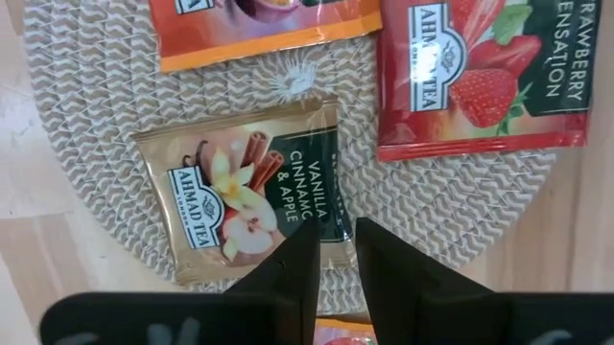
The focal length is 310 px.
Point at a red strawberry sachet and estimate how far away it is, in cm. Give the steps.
Position in the image: (486, 60)
Endpoints: (379, 80), (591, 80)
Apparent size = 591 - 379 = 212 px
Real size ≈ 6.9 cm
Distance = focal length · real size / apparent size = 310 · 6.9 / 212 = 10.1 cm
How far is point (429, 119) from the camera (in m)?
0.11
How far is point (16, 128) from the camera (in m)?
0.13
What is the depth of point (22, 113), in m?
0.13
